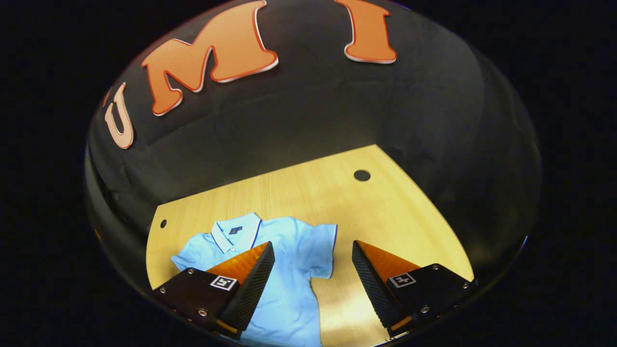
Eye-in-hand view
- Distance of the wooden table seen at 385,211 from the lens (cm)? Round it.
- Roughly 33 cm
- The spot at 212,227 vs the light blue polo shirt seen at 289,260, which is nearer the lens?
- The light blue polo shirt seen at 289,260
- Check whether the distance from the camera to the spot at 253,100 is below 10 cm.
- No
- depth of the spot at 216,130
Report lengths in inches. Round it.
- Roughly 13 in
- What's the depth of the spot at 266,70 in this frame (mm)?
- Roughly 249 mm
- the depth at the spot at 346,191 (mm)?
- Roughly 411 mm
